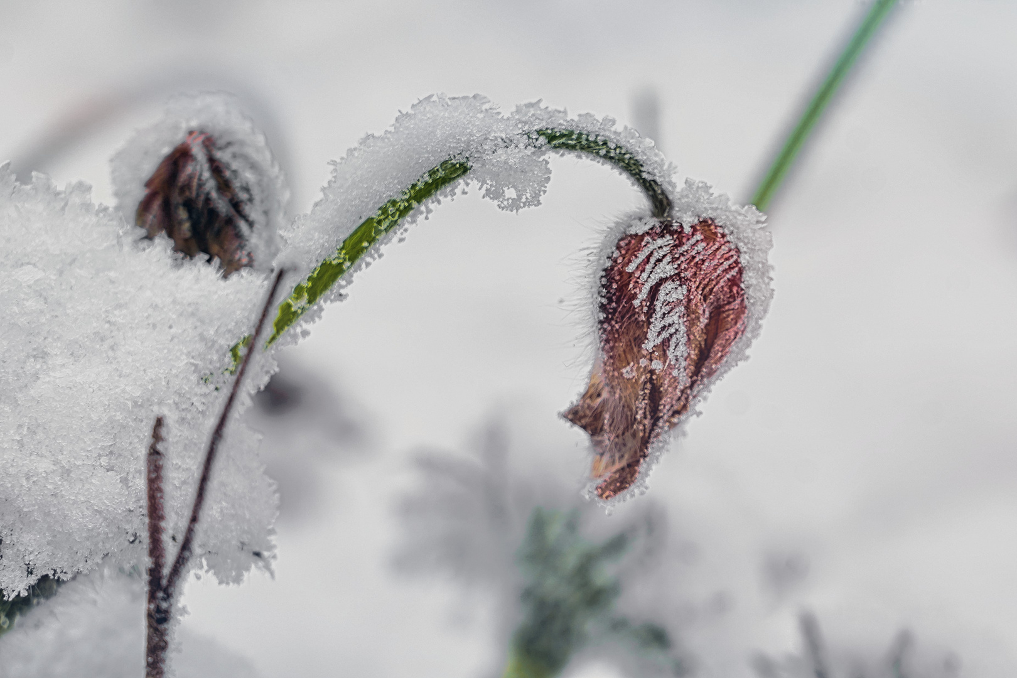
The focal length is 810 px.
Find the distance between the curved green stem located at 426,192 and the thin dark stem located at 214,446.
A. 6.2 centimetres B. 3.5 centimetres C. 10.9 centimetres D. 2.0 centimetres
B.

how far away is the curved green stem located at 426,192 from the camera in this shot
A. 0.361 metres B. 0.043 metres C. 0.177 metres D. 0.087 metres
D.

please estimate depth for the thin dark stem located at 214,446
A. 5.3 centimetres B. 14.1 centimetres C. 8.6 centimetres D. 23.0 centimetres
C.

